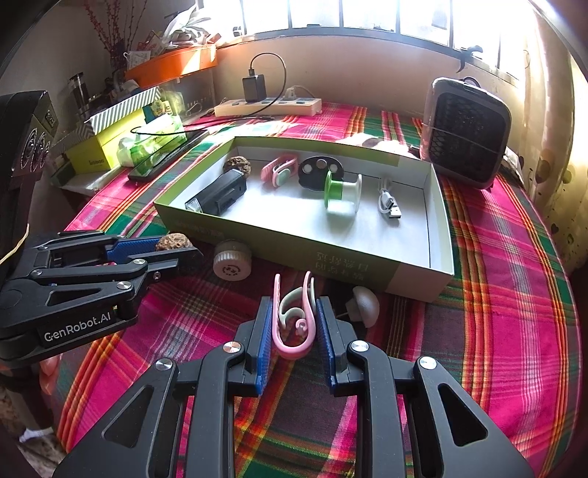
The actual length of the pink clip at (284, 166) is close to 0.045 m.
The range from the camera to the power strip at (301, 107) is 0.396 m.
